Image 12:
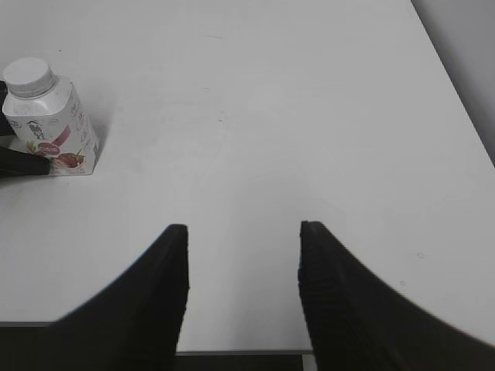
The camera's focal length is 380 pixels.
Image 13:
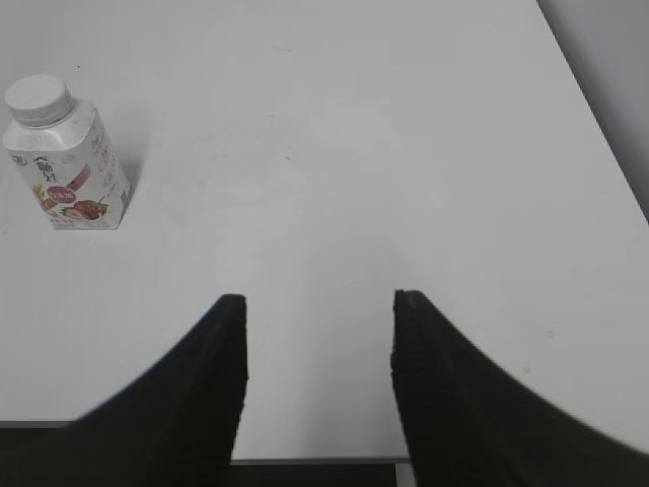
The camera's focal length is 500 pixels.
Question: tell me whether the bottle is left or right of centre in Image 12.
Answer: Left.

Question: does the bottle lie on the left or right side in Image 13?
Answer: Left.

